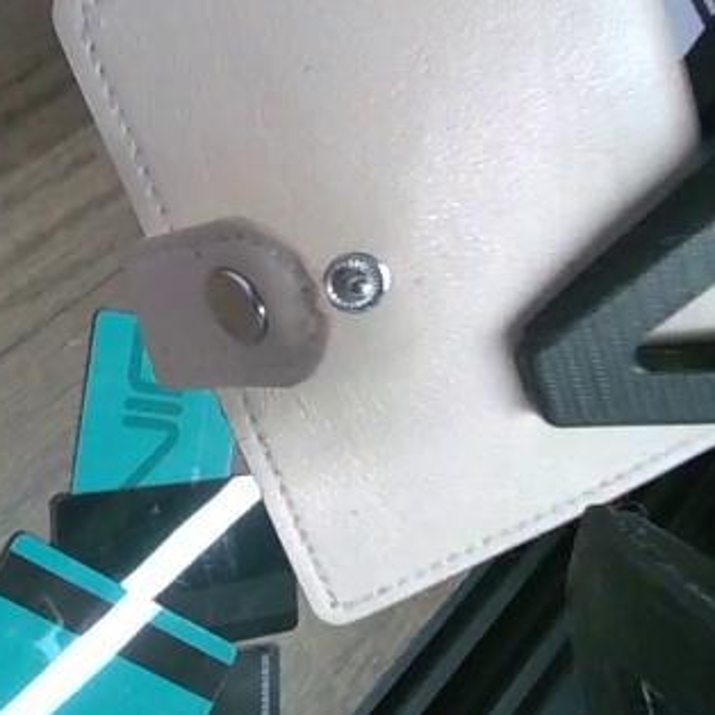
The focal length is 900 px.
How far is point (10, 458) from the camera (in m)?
0.270
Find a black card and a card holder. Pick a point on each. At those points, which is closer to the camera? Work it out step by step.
Black card: pixel (240, 590), depth: about 29.9 cm
Card holder: pixel (392, 87), depth: about 11.7 cm
Compare the depths: 11.7 < 29.9
Closer: card holder
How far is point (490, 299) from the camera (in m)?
0.128
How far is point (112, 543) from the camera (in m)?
0.281
